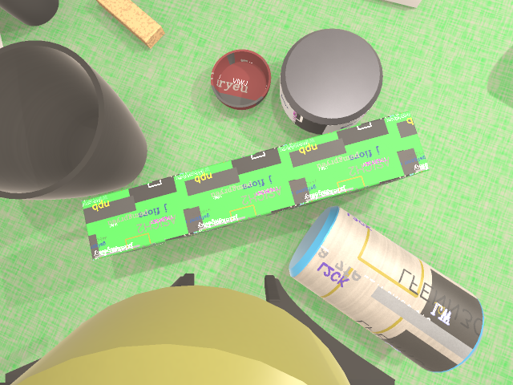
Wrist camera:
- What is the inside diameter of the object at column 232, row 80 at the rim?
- 51 mm
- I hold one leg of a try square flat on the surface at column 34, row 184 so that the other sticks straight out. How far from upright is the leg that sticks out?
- 82 degrees
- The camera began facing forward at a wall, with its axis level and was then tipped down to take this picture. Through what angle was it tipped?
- 83 degrees
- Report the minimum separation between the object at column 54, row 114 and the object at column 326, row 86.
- 126 mm
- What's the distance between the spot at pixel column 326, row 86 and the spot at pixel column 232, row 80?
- 92 mm
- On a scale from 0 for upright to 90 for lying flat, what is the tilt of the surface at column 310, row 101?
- 90 degrees
